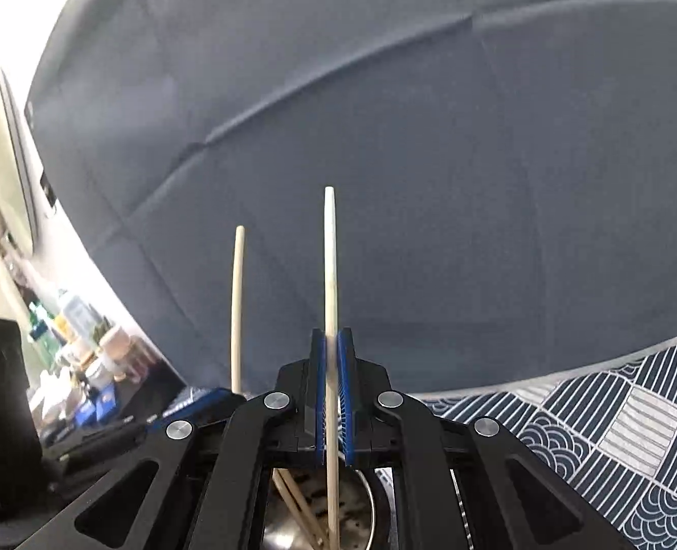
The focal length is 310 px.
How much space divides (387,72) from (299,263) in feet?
0.533

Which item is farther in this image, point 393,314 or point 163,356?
point 163,356

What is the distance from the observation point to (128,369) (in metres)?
0.472

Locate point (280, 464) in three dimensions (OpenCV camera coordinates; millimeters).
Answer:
(-14, 49, 69)

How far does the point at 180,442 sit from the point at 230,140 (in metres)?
0.208

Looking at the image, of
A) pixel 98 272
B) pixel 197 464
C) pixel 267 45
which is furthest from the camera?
pixel 98 272

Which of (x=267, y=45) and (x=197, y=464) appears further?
(x=267, y=45)

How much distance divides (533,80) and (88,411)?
78.1 cm

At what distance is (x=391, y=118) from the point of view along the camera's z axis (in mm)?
169

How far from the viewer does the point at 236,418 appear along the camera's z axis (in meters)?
0.071

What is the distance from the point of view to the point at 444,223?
0.656ft

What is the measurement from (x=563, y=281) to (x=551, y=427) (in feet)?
0.460

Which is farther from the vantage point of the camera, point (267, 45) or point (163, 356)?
point (163, 356)

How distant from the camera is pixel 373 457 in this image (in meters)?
0.069

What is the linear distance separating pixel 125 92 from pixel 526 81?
0.326 metres

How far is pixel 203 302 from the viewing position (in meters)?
0.341

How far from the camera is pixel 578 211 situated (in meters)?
0.161

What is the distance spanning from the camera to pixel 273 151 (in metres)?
0.205

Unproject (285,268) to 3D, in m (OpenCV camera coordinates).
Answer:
(-0.045, -0.006, 0.267)

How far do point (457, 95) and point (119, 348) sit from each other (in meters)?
0.608

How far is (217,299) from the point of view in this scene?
1.077 ft

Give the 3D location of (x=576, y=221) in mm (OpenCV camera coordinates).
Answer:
(161, -34, 165)

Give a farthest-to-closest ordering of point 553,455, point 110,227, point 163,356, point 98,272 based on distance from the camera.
point 163,356 → point 98,272 → point 110,227 → point 553,455
